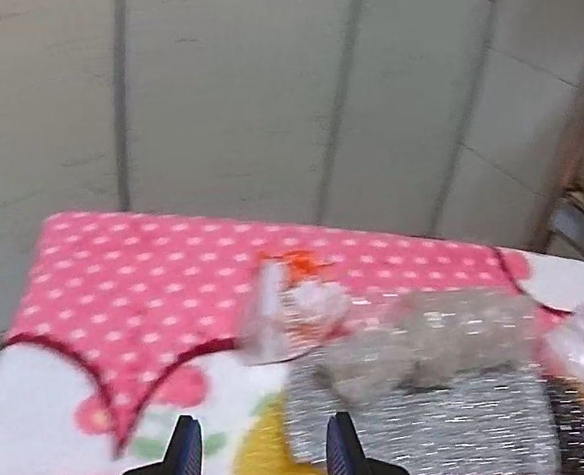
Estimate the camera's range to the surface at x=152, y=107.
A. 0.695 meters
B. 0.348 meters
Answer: A
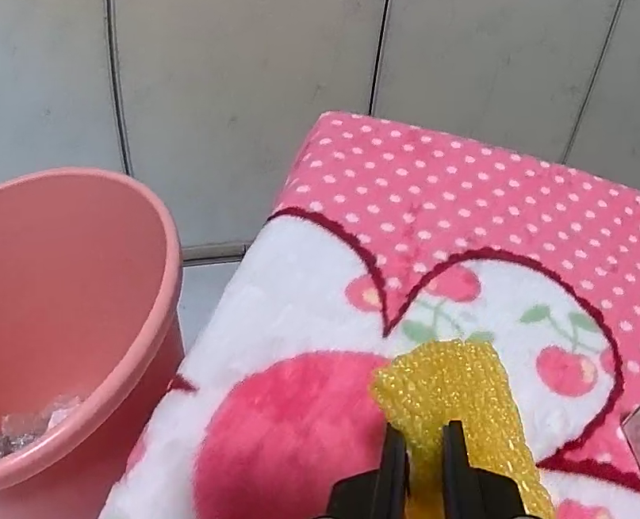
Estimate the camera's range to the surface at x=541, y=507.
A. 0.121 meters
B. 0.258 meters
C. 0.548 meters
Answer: A
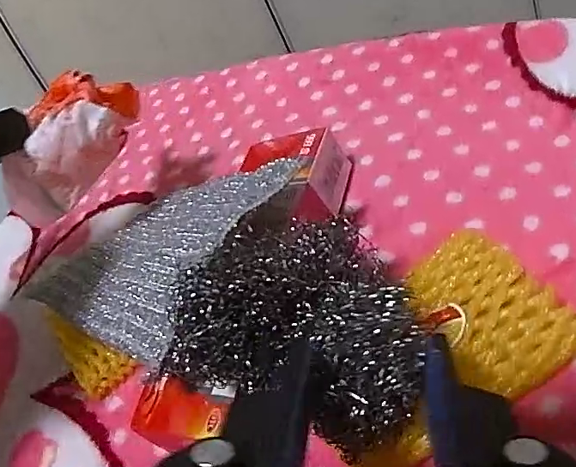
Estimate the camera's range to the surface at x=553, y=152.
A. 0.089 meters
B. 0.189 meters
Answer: B
